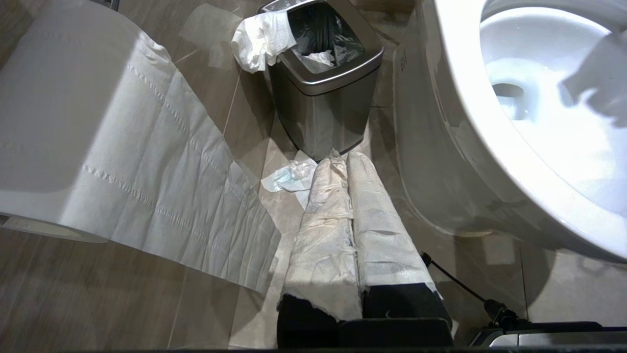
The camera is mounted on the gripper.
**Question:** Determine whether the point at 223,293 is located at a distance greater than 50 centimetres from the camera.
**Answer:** yes

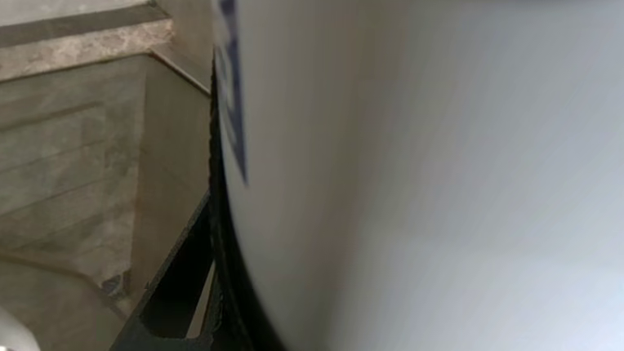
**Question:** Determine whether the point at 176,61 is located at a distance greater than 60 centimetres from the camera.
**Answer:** yes

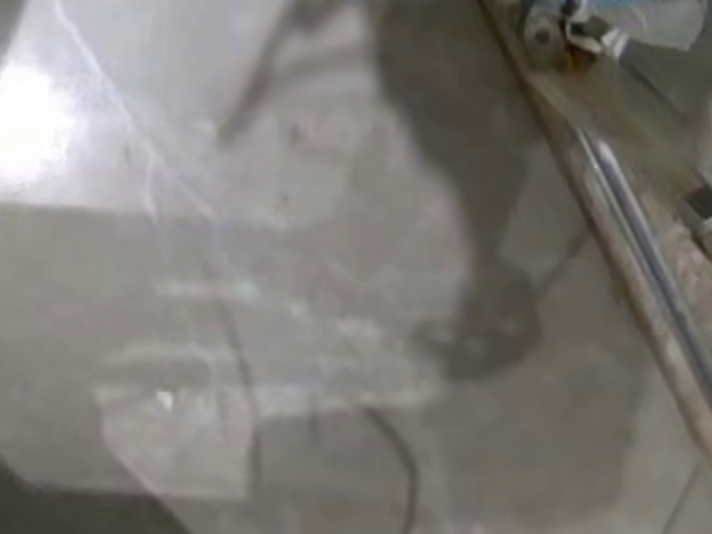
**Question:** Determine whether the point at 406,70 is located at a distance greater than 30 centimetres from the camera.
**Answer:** yes

